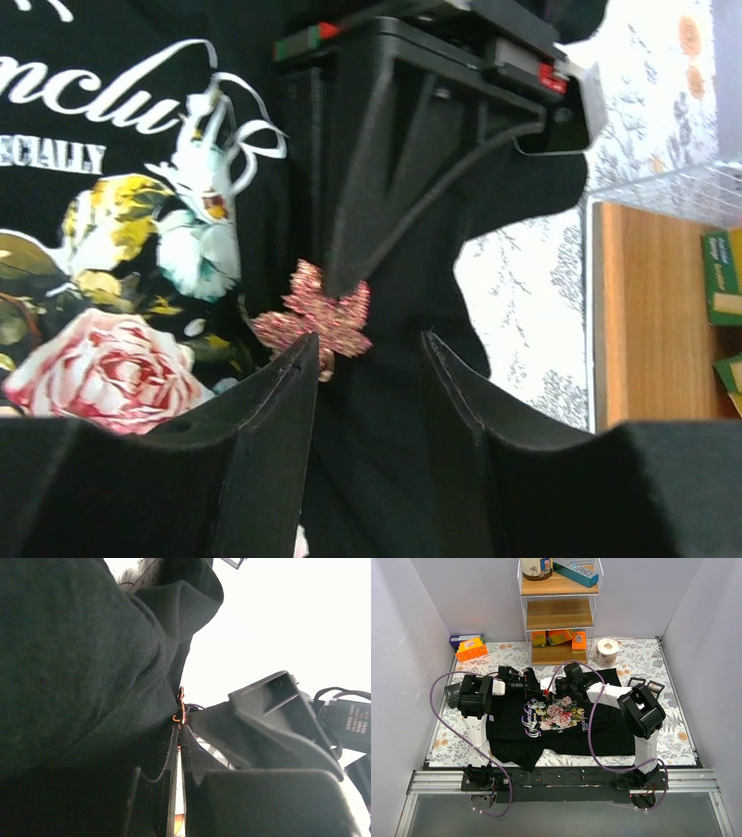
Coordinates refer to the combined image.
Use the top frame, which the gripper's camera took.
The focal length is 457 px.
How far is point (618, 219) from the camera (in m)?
0.295
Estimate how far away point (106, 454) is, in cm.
3.7
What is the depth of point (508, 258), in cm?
26.4
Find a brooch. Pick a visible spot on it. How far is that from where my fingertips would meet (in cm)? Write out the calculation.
Where the fingertips would meet: at (367, 342), depth: about 14.9 cm
Brooch: at (315, 315), depth: about 15.8 cm
Ahead = object depth - fingertip depth = 15.8 - 14.9 = 0.9 cm
Right of the fingertips: about -1.8 cm
Down from the fingertips: about -0.9 cm
Total distance = sqrt(ahead^2 + right^2 + down^2) = sqrt(0.9^2 + (-1.8)^2 + (-0.9)^2) = 2.2 cm
